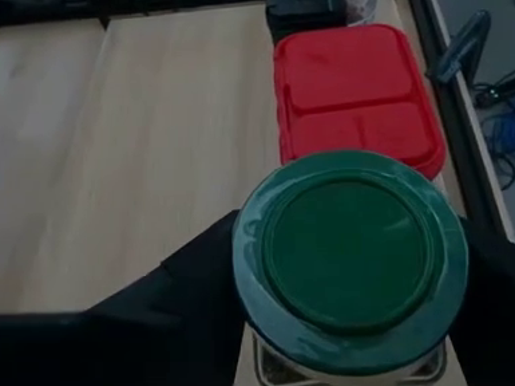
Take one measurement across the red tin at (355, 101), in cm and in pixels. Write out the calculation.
Real span ~ 4.9 cm
Endpoints: (277, 101), (431, 101)
Span in pixels = 431 - 277 = 154 px
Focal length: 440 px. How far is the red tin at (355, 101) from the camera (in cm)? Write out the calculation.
Depth = focal length * real span / span in pixels = 440 * 4.9 / 154 = 14.0 cm
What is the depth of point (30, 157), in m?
0.43
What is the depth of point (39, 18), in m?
0.55
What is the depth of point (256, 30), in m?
0.28
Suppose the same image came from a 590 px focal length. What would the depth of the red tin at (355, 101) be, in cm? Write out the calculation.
Depth = focal length * real span / span in pixels = 590 * 4.9 / 154 = 18.8 cm
